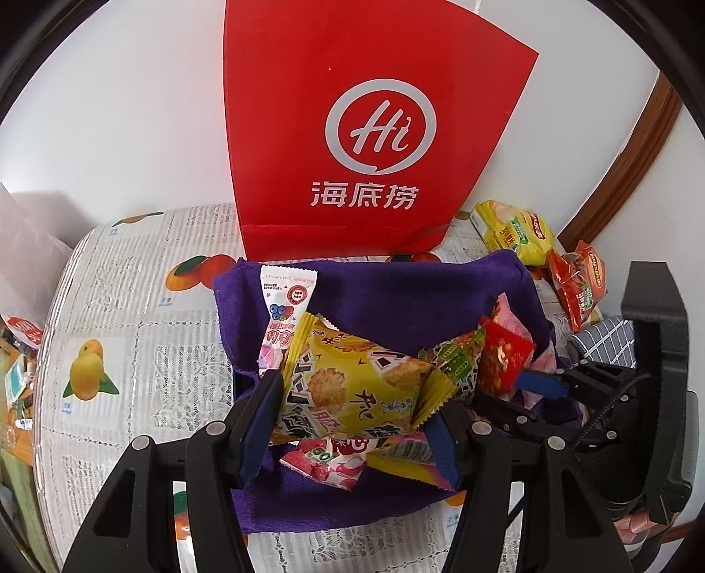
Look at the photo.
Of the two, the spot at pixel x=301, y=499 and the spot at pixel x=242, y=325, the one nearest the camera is the spot at pixel x=301, y=499.
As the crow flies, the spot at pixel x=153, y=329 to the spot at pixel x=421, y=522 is 30cm.
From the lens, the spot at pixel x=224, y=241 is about 29cm away.
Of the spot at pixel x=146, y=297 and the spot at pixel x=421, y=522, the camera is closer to the spot at pixel x=421, y=522.
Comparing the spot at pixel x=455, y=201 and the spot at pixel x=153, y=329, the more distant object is the spot at pixel x=455, y=201.
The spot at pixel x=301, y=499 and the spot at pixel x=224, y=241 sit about 27cm from each other.
